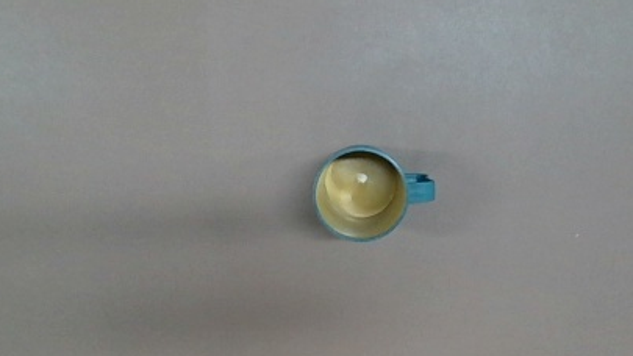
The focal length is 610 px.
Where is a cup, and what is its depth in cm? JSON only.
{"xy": [364, 194], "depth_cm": 58.3}
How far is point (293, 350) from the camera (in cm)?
65.8
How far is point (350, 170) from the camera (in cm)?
58.0
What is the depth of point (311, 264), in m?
0.634
